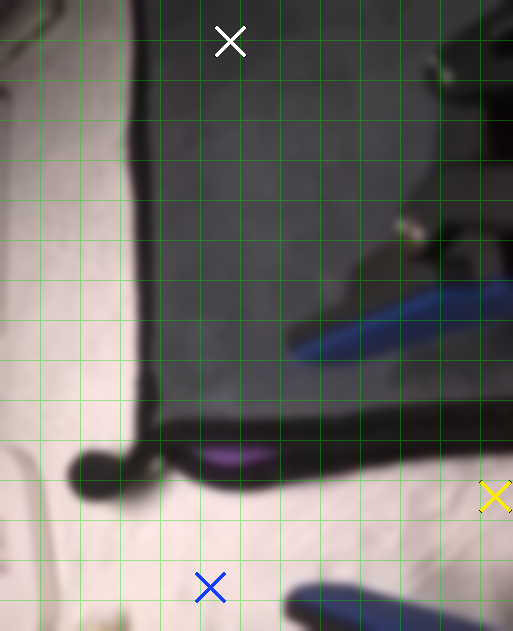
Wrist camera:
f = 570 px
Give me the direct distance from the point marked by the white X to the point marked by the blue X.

21.9 cm

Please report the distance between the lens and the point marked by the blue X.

17.3 cm

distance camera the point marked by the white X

22.7 cm

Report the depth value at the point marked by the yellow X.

13.6 cm

